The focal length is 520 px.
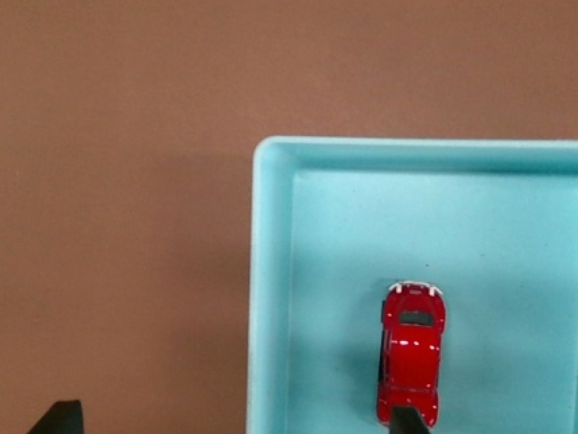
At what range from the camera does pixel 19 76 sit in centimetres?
44.3

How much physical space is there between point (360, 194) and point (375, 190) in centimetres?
1.2

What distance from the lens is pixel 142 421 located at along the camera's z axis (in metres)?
0.439

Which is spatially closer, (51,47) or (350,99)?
(350,99)

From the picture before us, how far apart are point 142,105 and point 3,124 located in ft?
0.425

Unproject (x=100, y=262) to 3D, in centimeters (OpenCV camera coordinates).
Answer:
(-16.1, 3.9, 43.9)

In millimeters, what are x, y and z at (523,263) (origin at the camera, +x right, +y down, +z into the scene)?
(175, 35, 391)

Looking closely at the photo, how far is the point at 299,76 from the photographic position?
0.410 metres

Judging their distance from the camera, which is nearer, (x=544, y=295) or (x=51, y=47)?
(x=544, y=295)

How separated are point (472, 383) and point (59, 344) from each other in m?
0.345

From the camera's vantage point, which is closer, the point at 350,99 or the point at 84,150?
the point at 350,99

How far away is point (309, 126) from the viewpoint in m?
0.410

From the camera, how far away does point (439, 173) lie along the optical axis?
0.396 m

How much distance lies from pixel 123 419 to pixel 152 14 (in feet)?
1.124

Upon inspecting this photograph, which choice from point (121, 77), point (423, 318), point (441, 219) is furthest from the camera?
point (121, 77)

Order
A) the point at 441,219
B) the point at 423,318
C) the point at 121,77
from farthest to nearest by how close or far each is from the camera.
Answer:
1. the point at 121,77
2. the point at 441,219
3. the point at 423,318

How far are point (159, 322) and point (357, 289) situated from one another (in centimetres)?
16.7

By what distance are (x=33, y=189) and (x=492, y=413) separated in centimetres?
41.9

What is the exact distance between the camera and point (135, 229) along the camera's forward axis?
0.434 metres

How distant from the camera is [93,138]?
436mm

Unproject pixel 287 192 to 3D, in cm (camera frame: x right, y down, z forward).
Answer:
(-0.1, -1.9, 39.4)

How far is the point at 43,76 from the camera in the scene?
1.443 ft

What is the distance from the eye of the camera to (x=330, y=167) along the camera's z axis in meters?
0.405
